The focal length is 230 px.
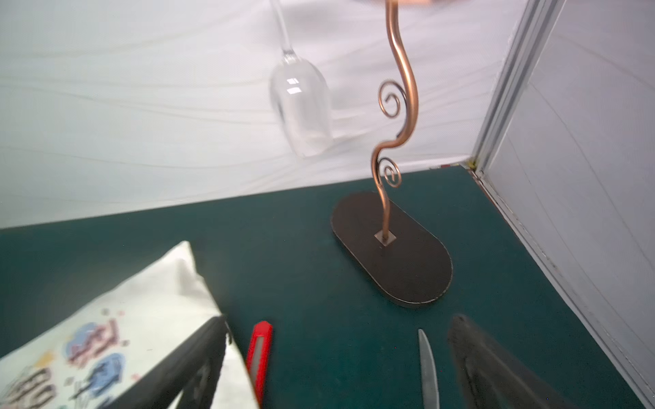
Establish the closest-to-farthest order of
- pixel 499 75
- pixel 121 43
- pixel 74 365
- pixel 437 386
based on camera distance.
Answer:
pixel 437 386
pixel 74 365
pixel 121 43
pixel 499 75

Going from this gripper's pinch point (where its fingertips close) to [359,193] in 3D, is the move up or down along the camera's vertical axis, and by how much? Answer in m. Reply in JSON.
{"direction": "up", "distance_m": 0.065}

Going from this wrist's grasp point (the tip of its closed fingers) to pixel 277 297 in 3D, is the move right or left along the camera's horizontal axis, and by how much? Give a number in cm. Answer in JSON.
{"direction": "left", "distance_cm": 8.0}

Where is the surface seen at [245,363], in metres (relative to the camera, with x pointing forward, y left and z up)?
(0.284, 0.105, -0.188)

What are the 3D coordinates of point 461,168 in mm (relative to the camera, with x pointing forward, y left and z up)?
(509, -291, 69)

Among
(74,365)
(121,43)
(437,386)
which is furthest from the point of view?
(121,43)

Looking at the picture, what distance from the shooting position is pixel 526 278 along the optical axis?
1.127 feet

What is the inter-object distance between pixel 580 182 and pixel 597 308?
0.482 feet

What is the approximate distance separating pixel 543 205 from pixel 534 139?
3.81 inches

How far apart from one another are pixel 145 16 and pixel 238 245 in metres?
0.333

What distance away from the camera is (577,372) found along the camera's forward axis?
0.266 m

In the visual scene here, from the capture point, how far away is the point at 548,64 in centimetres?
33.2

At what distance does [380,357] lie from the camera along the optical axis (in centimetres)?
28.5

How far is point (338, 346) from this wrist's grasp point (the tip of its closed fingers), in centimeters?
23.5

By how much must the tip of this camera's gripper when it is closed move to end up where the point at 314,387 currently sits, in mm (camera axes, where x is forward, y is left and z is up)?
(174, 20, -153)

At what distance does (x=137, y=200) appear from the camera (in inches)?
19.42

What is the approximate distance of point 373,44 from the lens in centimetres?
35.6

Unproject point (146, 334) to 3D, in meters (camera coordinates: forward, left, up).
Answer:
(0.305, 0.245, -0.165)

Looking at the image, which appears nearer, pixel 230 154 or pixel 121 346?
pixel 121 346

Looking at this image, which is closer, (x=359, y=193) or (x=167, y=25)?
(x=167, y=25)

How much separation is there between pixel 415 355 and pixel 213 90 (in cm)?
46.8

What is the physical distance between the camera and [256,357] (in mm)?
287

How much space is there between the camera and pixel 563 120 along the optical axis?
316 millimetres

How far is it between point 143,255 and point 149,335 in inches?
6.25

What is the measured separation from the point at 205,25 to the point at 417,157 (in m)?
0.432

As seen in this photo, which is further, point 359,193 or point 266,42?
point 359,193

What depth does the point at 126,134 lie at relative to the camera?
406mm
